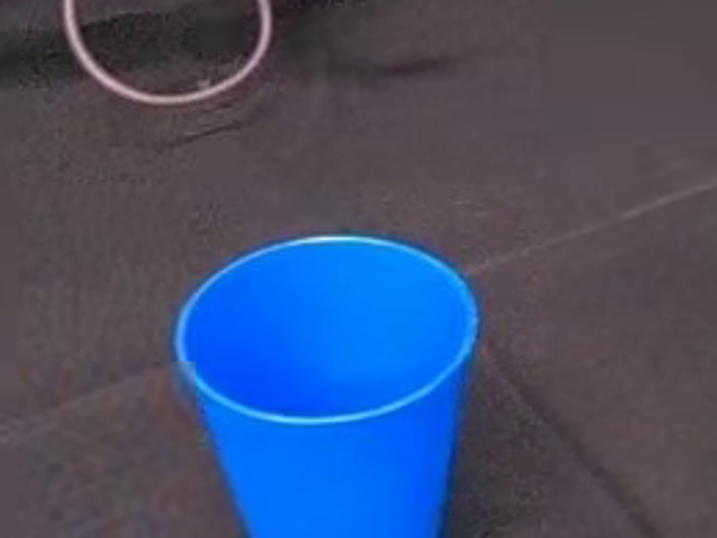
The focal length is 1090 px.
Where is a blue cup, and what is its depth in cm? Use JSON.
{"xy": [326, 346], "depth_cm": 27.3}
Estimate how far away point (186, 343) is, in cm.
23.2
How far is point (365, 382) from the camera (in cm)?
27.9
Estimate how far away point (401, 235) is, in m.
0.402
